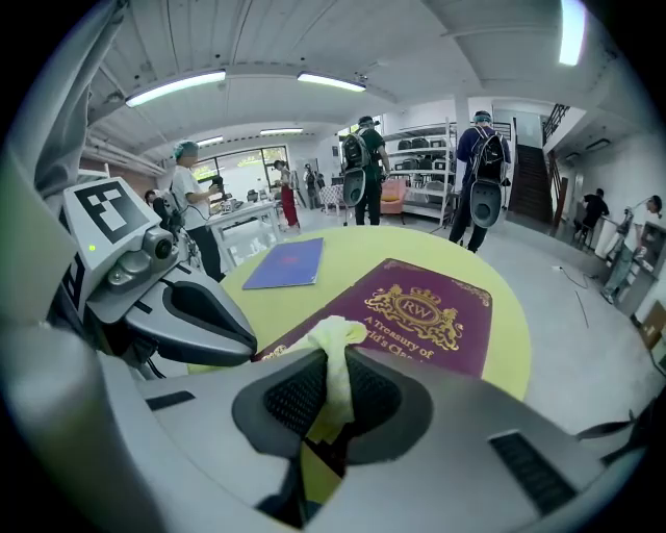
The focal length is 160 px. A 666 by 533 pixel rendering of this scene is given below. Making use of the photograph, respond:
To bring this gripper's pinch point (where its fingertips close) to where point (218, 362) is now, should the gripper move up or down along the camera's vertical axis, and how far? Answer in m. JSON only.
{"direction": "down", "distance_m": 0.019}

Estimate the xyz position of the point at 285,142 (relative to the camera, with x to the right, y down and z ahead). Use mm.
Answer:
(-1881, -4836, 4822)

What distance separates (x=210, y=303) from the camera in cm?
12.1

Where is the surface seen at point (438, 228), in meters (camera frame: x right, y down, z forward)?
(1.965, -0.789, 2.625)

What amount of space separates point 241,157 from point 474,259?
270.96 inches

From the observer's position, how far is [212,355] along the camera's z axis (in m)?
0.091

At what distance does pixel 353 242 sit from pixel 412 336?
0.334m

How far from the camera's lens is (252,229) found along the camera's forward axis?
5.142 ft

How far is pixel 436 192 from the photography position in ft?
9.016

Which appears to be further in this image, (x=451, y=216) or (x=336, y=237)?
(x=451, y=216)

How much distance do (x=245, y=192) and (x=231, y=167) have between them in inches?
41.63

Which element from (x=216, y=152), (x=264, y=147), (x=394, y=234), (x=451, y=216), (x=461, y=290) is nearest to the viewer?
(x=461, y=290)

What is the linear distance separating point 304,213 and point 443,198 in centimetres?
386.9

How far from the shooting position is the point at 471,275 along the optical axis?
250 mm

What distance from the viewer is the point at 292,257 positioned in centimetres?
37.6

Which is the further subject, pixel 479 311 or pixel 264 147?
pixel 264 147

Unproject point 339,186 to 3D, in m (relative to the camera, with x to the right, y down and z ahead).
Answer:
(0.112, -2.137, 3.756)

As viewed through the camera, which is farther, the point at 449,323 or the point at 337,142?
the point at 337,142

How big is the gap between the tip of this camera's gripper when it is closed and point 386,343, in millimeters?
54

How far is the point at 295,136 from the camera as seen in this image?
15.950ft

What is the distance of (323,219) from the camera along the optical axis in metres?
4.003

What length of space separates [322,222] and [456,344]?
3879 mm

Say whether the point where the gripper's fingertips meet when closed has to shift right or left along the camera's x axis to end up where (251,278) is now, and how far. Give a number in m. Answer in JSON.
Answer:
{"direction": "left", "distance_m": 0.175}

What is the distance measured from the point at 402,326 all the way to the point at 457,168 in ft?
12.479

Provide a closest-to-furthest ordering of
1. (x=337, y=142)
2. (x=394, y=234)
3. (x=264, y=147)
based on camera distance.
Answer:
(x=394, y=234)
(x=264, y=147)
(x=337, y=142)

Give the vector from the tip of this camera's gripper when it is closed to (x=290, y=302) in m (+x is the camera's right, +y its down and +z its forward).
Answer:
(-0.065, 0.000, 0.138)

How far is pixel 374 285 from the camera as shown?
0.621ft
